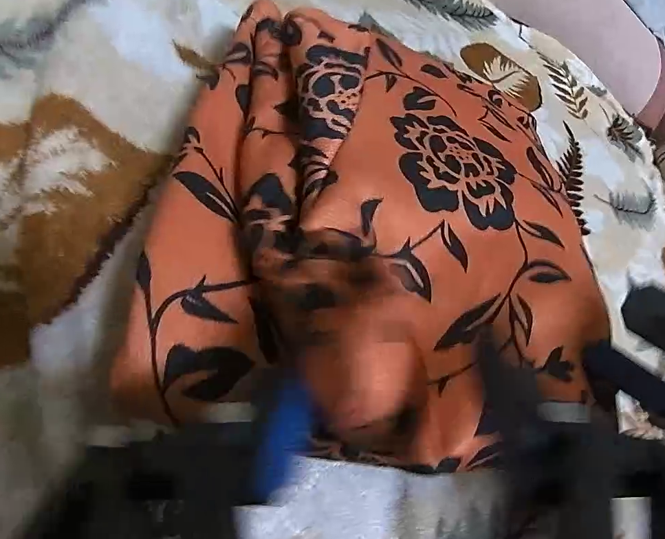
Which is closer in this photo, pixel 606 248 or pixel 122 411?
pixel 122 411

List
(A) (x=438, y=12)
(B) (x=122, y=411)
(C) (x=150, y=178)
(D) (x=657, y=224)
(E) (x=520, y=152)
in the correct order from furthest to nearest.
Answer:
(D) (x=657, y=224)
(A) (x=438, y=12)
(E) (x=520, y=152)
(C) (x=150, y=178)
(B) (x=122, y=411)

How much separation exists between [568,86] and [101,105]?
64.9 cm

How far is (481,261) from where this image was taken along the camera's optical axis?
167 mm

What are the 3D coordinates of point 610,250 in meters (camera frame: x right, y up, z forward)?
(0.297, 0.015, 0.384)

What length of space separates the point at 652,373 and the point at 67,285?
0.853ft

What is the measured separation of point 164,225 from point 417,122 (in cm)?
12.5

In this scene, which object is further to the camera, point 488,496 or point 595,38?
point 595,38

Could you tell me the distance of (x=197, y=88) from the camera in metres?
0.210

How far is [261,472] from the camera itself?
0.071m

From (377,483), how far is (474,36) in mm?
501

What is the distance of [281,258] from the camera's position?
0.140m

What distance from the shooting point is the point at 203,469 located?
2.67 inches

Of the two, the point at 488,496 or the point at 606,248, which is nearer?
the point at 488,496

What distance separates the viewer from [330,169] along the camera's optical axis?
0.510 feet

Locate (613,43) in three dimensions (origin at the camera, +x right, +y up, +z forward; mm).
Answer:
(498, 402, 553)

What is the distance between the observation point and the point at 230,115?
0.174 meters

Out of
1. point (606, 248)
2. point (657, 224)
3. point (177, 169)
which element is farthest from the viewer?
point (657, 224)

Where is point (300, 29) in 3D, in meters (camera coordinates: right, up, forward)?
(-0.020, 0.123, 0.193)

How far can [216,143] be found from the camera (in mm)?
163

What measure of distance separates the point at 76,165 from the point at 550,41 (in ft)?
2.244

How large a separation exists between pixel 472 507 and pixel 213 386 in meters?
0.137

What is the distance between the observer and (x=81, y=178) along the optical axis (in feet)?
0.461
